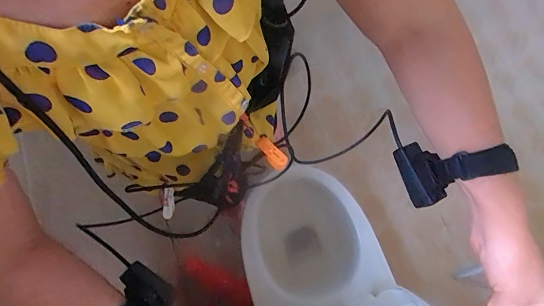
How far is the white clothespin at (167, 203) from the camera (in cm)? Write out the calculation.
Edges: (167, 187), (168, 220)
True size ≈ 5.3 cm
Size in the image = sqrt((168 - 167)^2 + (220 - 187)^2) = 33 px
Focal length ≈ 350 px
Distance from the camera = focal length * true size / size in the image = 350 * 5.3 / 33 = 56.2 cm
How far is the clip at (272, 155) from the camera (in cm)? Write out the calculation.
Edges: (257, 139), (285, 167)
True size ≈ 5.9 cm
Size in the image = sqrt((285 - 257)^2 + (167 - 139)^2) = 40 px
Distance from the camera = focal length * true size / size in the image = 350 * 5.9 / 40 = 51.6 cm
